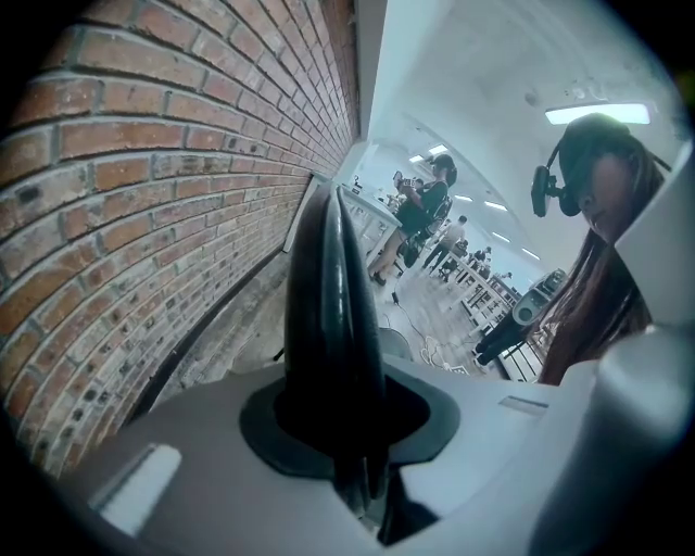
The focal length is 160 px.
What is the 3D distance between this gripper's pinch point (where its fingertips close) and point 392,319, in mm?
1538

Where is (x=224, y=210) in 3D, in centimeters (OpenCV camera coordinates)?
(-40.9, -22.0, 45.5)

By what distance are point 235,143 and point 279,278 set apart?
96.0 cm

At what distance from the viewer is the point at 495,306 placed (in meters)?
2.764

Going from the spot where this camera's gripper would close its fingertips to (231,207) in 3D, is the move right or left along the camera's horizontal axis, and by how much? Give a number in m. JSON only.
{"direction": "left", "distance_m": 0.413}

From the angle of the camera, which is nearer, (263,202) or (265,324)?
(263,202)

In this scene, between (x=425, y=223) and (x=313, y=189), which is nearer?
(x=313, y=189)

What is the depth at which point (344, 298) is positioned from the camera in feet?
0.256

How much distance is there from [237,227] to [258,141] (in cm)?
34.3

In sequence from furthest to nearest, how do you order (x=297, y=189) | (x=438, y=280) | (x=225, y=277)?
(x=438, y=280), (x=297, y=189), (x=225, y=277)

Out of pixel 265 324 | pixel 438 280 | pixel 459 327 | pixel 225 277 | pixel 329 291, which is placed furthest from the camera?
pixel 438 280

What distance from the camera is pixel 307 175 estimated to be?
106.3 centimetres

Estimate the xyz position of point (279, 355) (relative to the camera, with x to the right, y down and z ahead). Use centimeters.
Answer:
(-33.3, 40.3, 74.0)

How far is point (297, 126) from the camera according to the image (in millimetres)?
544

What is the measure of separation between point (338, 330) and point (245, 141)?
58.9cm

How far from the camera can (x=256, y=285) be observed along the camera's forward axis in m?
1.019

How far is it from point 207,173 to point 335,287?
49.6 cm

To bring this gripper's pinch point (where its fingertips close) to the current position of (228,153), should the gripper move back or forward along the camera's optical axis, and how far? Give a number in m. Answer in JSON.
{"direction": "forward", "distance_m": 0.219}

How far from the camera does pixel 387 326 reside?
1.408m

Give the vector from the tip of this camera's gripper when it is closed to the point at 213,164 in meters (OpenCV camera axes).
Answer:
(-0.351, -0.340, 0.194)

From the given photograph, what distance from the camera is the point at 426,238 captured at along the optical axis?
5.189 feet

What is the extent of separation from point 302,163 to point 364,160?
179.5cm

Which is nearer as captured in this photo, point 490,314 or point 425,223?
point 425,223

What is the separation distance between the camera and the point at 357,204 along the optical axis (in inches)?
47.08

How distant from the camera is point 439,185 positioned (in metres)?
1.273

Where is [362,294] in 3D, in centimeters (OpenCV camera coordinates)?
(0.8, 1.0, 8.1)
